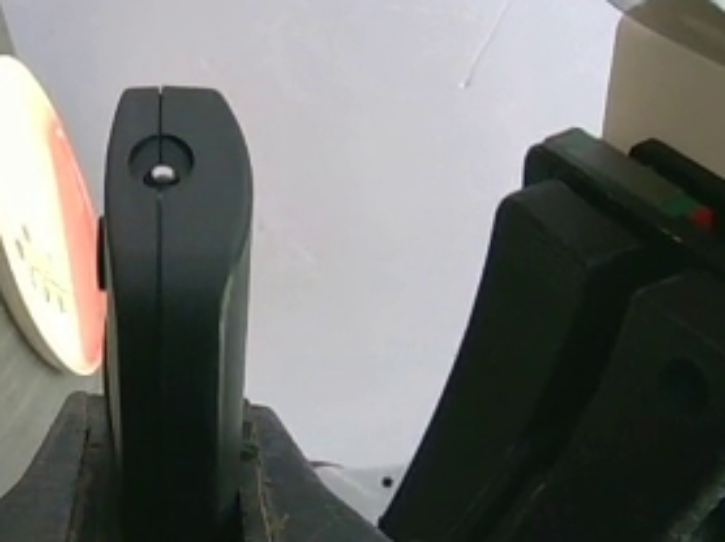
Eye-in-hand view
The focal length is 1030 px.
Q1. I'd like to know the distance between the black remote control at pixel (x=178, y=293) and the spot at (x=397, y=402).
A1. 29.6 inches

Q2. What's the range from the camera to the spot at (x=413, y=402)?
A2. 32.5 inches

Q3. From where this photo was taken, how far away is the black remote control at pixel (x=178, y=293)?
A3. 3.3 inches

